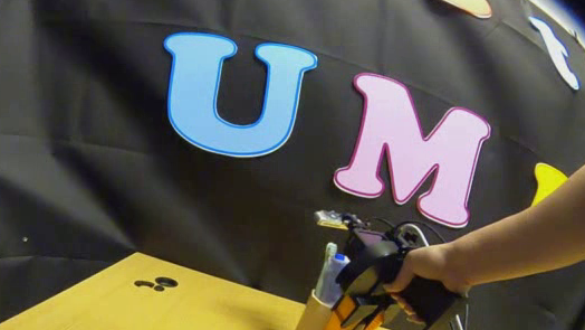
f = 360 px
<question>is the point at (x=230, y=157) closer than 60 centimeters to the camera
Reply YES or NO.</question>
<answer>NO</answer>
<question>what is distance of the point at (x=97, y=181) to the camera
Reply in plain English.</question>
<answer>The camera is separated from the point at (x=97, y=181) by 77.8 centimeters.</answer>
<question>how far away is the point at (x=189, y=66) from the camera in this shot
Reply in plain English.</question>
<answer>The distance between the lens and the point at (x=189, y=66) is 78.3 centimeters.</answer>
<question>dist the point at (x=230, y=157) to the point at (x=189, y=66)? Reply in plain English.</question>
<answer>The straight-line distance between the point at (x=230, y=157) and the point at (x=189, y=66) is 25.5 centimeters.</answer>
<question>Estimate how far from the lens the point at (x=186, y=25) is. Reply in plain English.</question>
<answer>Relative to the camera, the point at (x=186, y=25) sits at a depth of 78.0 centimeters.</answer>
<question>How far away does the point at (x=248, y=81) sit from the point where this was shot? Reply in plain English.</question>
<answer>The point at (x=248, y=81) sits 79.5 centimeters from the camera.</answer>
